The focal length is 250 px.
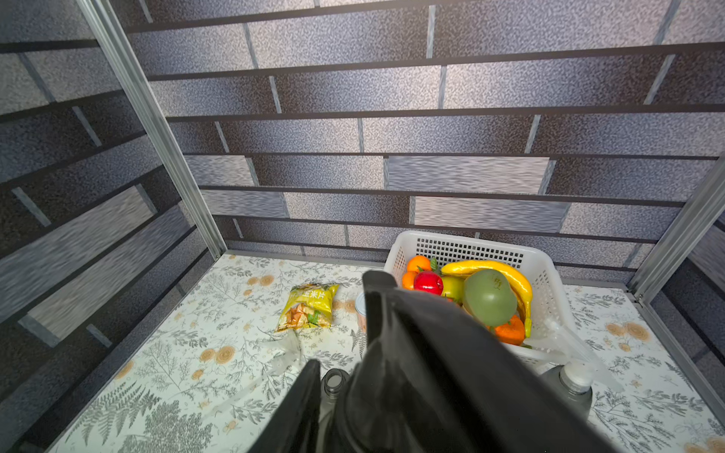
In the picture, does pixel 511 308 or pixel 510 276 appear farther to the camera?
pixel 510 276

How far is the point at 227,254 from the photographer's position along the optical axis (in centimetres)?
81.8

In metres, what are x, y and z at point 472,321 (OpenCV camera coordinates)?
(0.029, 0.023, 0.068)

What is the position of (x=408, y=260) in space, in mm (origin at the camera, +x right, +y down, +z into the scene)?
(113, 79, 681)

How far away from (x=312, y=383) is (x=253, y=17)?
623mm

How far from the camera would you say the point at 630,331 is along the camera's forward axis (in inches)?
20.96

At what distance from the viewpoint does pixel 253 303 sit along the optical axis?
658mm

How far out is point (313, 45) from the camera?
0.499 m

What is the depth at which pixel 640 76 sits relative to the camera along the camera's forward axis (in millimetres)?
436

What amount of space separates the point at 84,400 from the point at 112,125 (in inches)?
21.41

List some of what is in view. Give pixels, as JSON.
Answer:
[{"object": "open-necked bottle", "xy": [335, 382]}, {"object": "clear nozzle", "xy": [286, 349]}]

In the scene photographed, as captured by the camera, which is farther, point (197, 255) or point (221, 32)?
point (197, 255)

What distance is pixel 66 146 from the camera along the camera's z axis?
1.574 feet

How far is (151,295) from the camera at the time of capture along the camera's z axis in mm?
655

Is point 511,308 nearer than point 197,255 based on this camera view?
Yes

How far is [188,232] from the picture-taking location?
756 millimetres

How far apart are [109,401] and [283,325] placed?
342 mm

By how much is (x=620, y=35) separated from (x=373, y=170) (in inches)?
18.82
